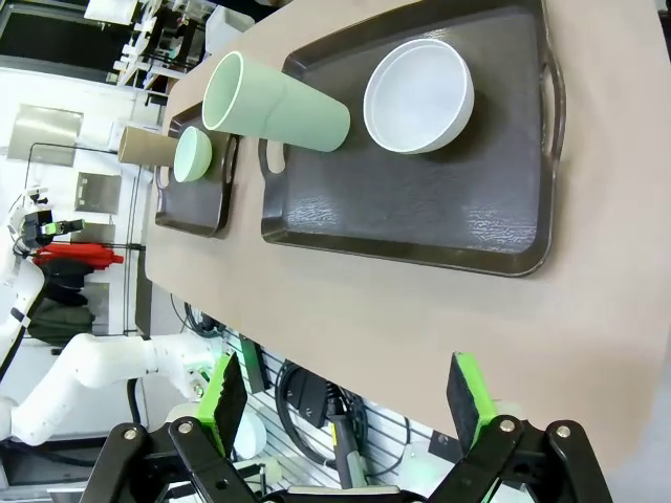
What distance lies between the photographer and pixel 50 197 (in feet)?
10.156

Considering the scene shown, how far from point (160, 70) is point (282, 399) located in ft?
9.079

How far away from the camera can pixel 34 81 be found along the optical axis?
2.699m

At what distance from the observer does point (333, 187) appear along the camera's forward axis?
46.3 cm

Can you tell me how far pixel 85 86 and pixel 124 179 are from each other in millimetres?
1142

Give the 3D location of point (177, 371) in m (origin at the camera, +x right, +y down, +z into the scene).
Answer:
(-0.419, 0.294, 0.916)

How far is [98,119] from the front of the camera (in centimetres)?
328.1

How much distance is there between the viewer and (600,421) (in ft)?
0.779

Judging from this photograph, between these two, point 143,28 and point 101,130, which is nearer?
point 143,28

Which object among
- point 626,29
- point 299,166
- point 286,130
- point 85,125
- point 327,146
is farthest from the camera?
point 85,125

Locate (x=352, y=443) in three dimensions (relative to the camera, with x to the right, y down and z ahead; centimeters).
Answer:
(2.5, 30.3, 57.9)

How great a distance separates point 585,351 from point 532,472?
0.719ft

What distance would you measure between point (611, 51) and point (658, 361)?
25.7 centimetres

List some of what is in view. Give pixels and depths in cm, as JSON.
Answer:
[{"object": "pale green cup", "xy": [278, 105], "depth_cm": 36.4}, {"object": "greyish-white bowl", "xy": [419, 96], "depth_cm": 36.9}]

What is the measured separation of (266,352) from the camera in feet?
2.708

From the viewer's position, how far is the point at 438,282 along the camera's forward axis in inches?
14.21

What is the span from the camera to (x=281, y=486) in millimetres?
744

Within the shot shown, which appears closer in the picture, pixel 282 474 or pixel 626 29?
pixel 626 29
